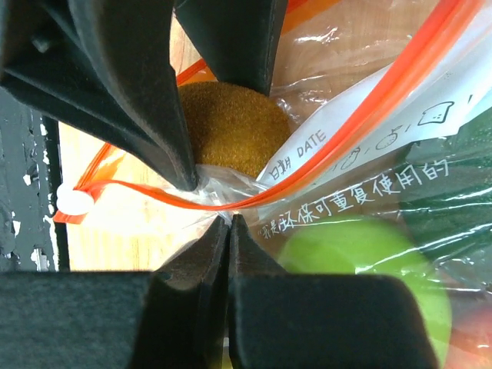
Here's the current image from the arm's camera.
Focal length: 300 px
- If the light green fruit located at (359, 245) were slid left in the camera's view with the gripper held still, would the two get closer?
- yes
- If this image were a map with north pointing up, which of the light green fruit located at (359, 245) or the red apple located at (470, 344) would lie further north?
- the light green fruit
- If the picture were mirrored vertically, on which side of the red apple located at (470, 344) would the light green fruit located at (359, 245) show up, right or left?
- left
